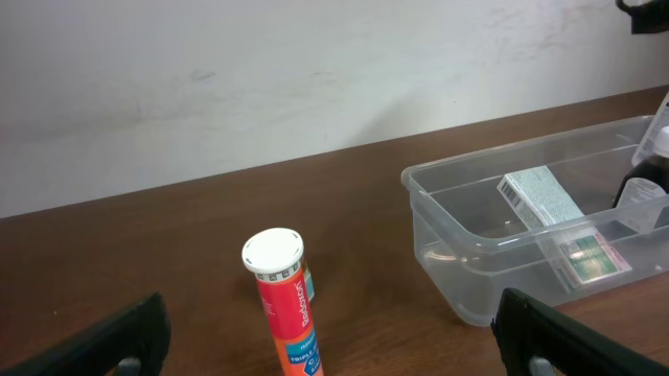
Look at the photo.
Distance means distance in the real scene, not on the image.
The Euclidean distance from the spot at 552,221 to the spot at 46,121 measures 686 mm.
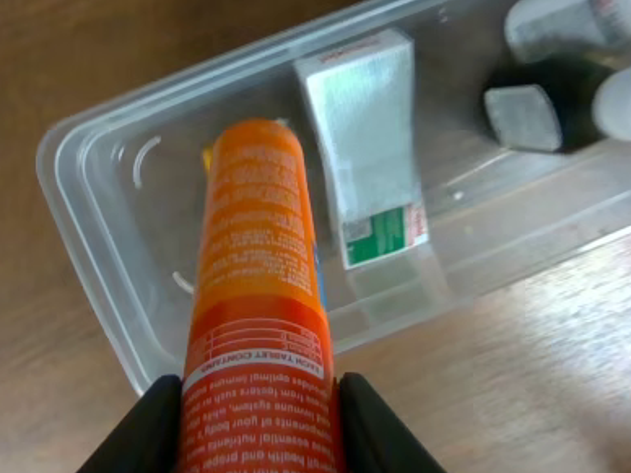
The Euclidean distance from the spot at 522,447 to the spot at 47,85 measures 384 mm.
